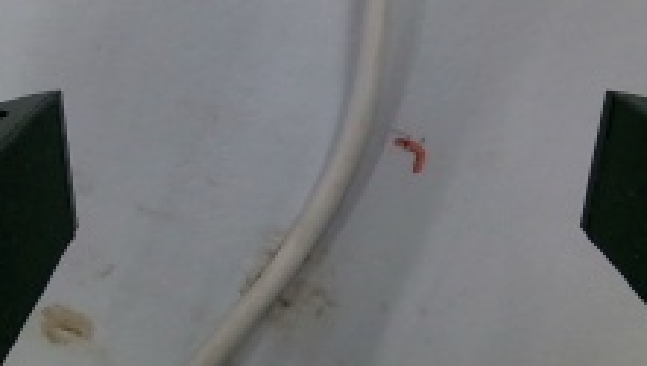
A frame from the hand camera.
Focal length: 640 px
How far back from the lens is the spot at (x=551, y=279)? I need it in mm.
185 millimetres

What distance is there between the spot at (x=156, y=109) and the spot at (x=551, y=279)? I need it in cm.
12.2 centimetres

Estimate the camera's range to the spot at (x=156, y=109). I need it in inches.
7.2 inches

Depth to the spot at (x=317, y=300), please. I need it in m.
0.185 metres

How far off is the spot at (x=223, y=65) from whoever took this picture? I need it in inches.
7.2 inches

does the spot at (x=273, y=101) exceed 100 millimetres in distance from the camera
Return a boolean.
true

